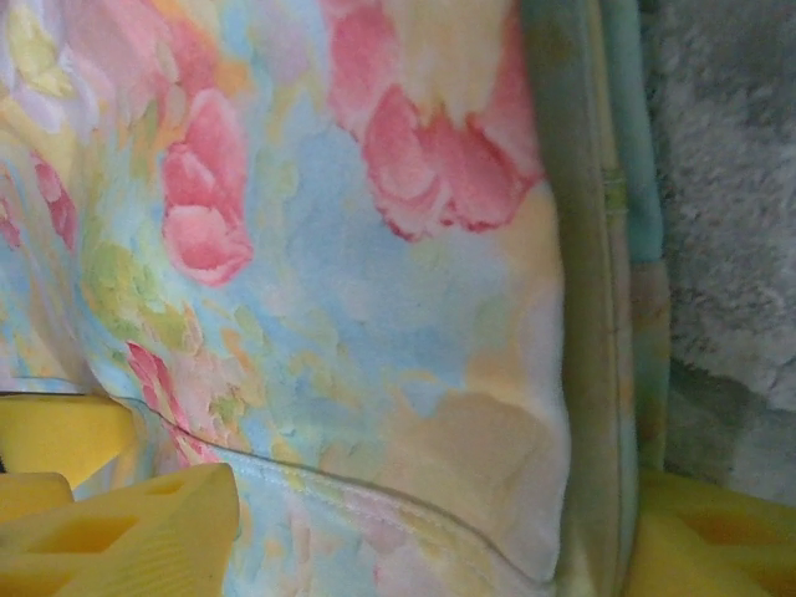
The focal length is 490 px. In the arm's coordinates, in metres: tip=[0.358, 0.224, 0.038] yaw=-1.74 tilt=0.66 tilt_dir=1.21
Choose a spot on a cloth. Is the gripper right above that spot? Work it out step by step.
Cloth: pixel (348, 311)
Going straight down, the gripper lands at: (405, 482)
Error right in the picture ≈ -0.014 m
Error up in the picture ≈ 0.032 m
Picture right, in the arm's axes = (cos(yaw), sin(yaw)) = (cos(-1.74), sin(-1.74)) = (-0.168, -0.986)
Picture up, in the arm's axes = (-sin(yaw), cos(yaw)) = (0.986, -0.168)
Move = error right · picture right + error up · picture up = -0.014 · (-0.168, -0.986) + 0.032 · (0.986, -0.168) = (0.034, 0.008) m
Goal = tip + move = (0.358, 0.224) + (0.034, 0.008) = (0.392, 0.232) m
Distance to move = √(0.034² + 0.008²) = 0.035 m
Lined up (within 0.02 m)? 0.035 ≥ 0.02, so no
